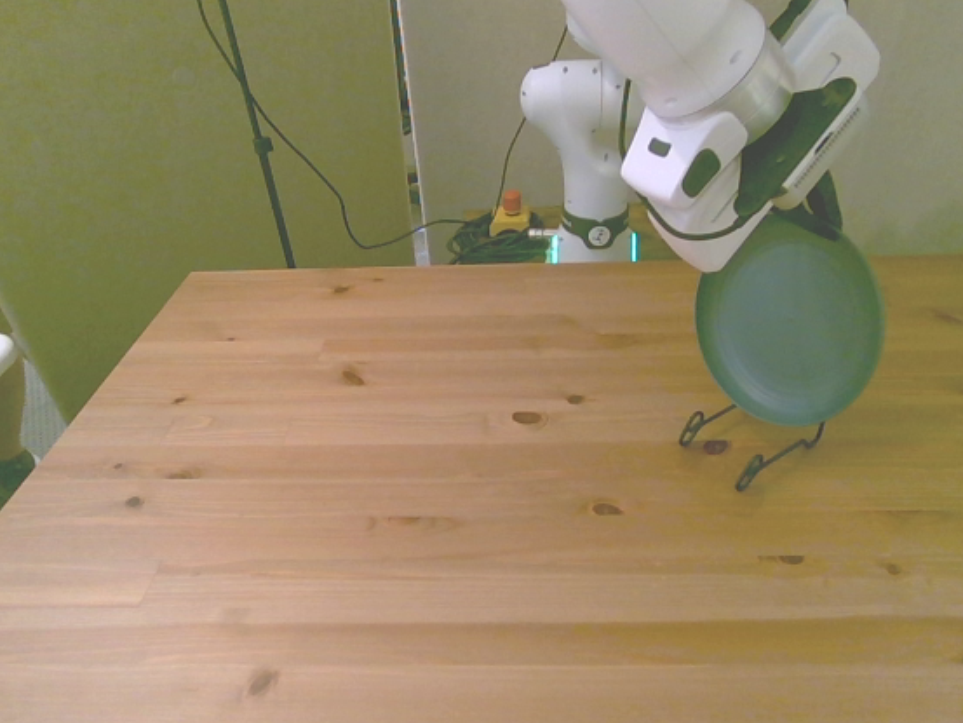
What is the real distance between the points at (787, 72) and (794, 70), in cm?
3.1
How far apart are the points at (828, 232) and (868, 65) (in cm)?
13.4
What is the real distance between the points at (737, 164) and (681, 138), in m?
0.06
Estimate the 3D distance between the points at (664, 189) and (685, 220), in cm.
3.2
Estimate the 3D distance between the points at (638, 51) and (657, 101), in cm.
5.0
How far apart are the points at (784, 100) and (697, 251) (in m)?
0.12
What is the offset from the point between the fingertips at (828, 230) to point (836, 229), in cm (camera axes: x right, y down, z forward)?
0.0, 0.0, -1.4
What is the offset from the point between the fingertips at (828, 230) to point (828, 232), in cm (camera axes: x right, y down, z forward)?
-0.8, 0.3, -1.7
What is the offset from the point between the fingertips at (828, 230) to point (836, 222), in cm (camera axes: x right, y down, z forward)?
-0.2, -0.5, -1.8
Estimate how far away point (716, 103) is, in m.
0.42
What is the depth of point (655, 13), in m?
0.38
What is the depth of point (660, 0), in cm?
37.4
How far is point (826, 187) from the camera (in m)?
0.54
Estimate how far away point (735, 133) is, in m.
0.44
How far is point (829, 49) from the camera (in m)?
0.47
